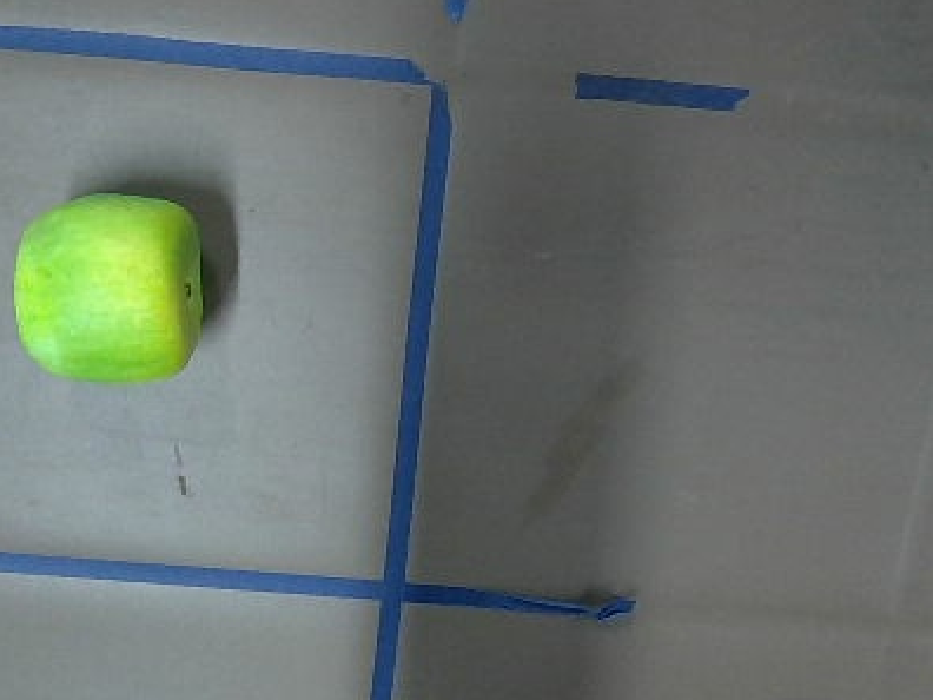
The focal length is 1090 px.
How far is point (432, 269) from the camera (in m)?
0.48
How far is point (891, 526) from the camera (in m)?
0.51
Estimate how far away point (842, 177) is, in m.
0.47
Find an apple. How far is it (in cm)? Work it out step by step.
Pixel: (109, 265)
Edge pixels: (108, 194), (108, 380)
Apparent size = 380 - 194 = 186 px
Physical size ~ 7.3 cm
Depth = focal length * physical size / apparent size = 1090 * 7.3 / 186 = 42.8 cm
